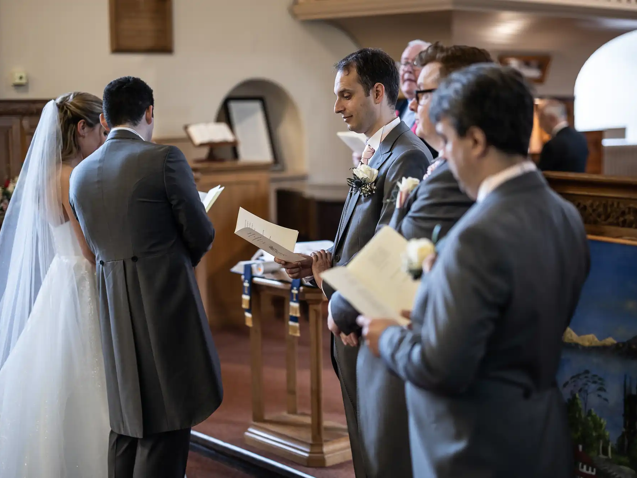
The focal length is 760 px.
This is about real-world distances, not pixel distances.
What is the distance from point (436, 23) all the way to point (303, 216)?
214cm

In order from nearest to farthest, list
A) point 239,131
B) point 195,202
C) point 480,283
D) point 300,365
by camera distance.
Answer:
1. point 480,283
2. point 195,202
3. point 300,365
4. point 239,131

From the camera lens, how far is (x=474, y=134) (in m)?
1.43

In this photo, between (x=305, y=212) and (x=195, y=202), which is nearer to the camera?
(x=195, y=202)

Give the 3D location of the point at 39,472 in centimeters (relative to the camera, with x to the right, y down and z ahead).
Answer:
(-106, 89, 286)

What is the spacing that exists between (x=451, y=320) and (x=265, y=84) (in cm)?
640

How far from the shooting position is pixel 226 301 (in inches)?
241

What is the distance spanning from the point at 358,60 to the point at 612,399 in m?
1.33

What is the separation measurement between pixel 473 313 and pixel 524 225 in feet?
0.64

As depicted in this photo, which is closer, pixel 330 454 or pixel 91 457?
pixel 91 457

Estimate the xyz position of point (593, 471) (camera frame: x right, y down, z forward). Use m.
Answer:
(0.87, 0.73, 2.40)

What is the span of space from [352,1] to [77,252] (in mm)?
4269

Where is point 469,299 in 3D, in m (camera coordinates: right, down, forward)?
(0.27, 0.11, 1.36)

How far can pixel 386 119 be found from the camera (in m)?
2.43

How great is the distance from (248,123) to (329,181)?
3.28ft

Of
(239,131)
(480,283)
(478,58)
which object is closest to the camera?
(480,283)

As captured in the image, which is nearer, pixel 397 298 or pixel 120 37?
pixel 397 298

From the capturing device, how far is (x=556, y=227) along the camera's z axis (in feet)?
4.74

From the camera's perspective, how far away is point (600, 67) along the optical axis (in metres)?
11.2

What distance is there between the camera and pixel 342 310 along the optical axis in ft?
6.71

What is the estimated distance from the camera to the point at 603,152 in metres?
9.53

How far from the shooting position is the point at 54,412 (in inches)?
115

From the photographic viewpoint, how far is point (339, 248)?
7.96ft
